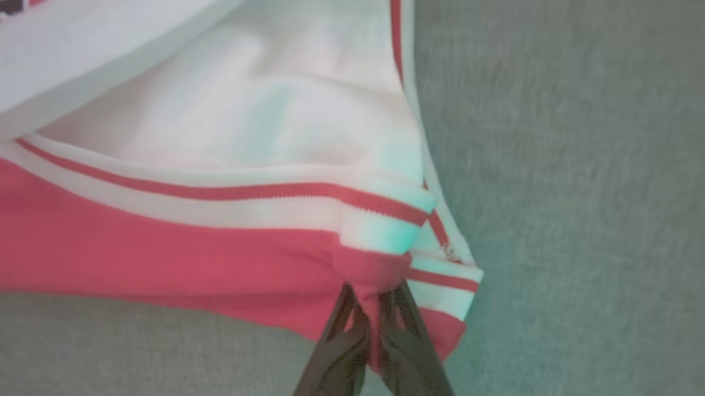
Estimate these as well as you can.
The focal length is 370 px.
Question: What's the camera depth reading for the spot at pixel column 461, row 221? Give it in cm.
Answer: 12.3 cm

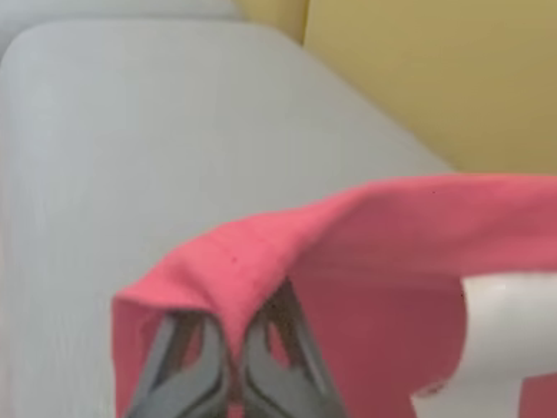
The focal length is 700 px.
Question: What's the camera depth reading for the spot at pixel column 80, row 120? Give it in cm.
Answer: 89.9 cm

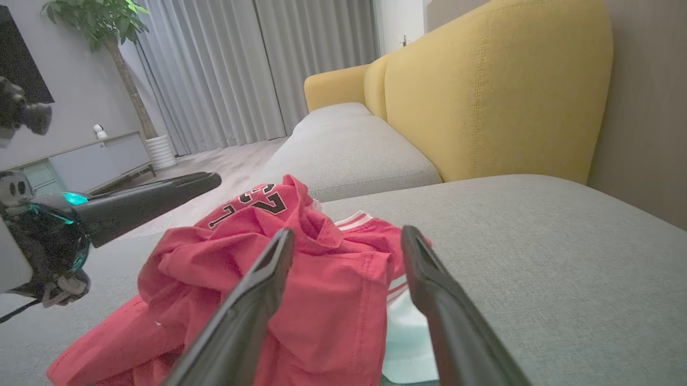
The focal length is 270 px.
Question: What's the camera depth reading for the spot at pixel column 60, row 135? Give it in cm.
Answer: 222.9 cm

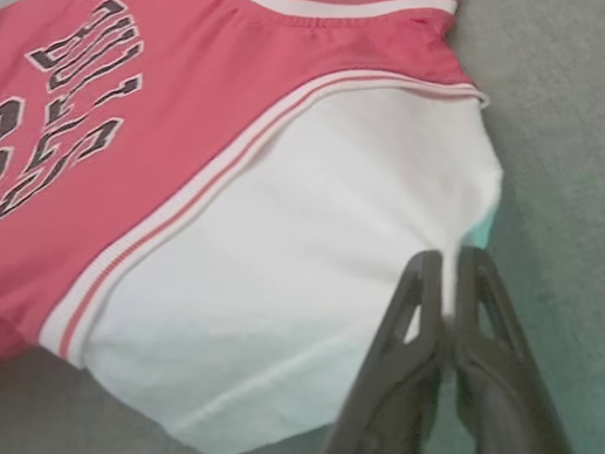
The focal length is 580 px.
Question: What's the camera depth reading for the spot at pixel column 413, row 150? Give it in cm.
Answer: 15.3 cm

